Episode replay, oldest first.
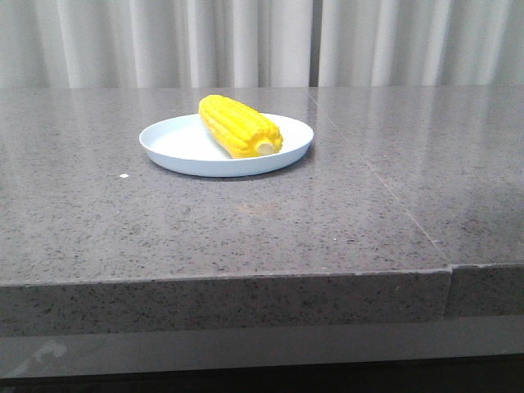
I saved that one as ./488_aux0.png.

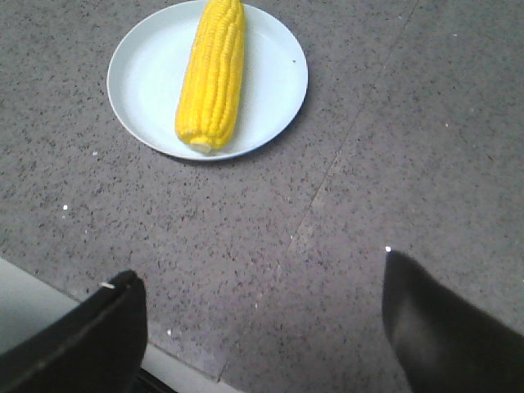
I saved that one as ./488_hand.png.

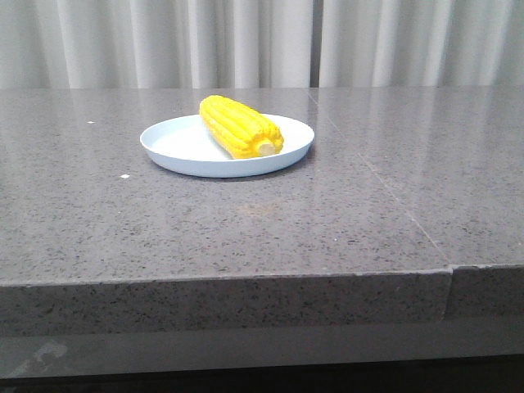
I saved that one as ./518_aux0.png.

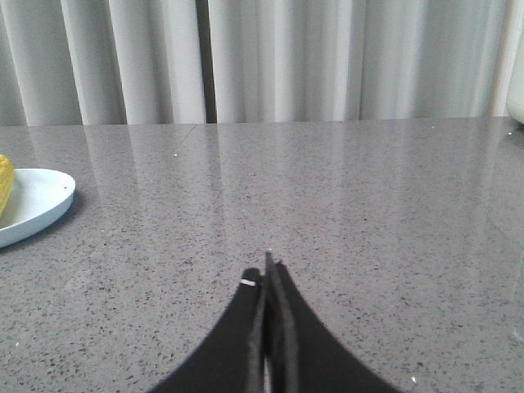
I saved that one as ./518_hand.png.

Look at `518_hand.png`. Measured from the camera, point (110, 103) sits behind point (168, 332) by 54.8 centimeters.
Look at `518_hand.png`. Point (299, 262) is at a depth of 31.4 centimeters.
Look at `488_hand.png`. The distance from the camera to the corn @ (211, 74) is 34.5 centimeters.
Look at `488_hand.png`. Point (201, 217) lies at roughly 34.1 centimeters from the camera.
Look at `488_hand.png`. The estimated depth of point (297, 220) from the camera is 34.1 centimeters.
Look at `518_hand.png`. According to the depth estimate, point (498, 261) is 30.9 centimeters from the camera.
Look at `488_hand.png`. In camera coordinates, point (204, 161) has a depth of 36.3 centimeters.
